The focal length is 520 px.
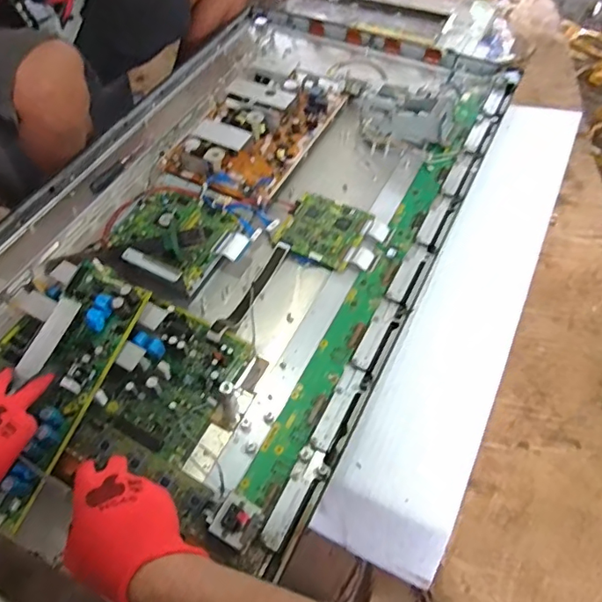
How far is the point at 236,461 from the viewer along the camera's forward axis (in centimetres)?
58.6

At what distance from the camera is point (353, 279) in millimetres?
732

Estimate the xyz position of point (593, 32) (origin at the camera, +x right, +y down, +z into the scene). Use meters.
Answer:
(0.887, -0.825, 1.634)

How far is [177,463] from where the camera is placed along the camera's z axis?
574 mm

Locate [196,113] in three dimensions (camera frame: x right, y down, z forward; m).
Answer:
(-0.195, -0.348, 0.926)

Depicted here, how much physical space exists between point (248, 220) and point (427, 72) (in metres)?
0.536

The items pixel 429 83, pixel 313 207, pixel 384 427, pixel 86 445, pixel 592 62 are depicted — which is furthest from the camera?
pixel 592 62

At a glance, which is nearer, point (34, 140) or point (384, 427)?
point (384, 427)

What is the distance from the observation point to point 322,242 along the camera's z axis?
30.03 inches

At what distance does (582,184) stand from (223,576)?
1.320m

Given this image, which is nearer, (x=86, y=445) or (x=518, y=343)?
(x=86, y=445)

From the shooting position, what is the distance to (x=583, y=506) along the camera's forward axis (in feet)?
2.901

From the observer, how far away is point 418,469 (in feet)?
2.006

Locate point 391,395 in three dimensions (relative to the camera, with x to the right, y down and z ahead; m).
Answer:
(0.110, 0.117, 0.665)

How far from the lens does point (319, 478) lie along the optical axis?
0.577 meters

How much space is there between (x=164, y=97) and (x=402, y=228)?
536 millimetres

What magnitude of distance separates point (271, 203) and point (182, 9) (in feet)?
1.942

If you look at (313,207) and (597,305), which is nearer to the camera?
(313,207)

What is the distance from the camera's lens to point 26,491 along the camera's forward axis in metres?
0.530

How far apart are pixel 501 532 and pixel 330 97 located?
0.786 meters

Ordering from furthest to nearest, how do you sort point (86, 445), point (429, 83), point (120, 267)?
point (429, 83) → point (120, 267) → point (86, 445)

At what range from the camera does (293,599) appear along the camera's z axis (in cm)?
34.7

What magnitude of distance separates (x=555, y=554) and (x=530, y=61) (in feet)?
4.345
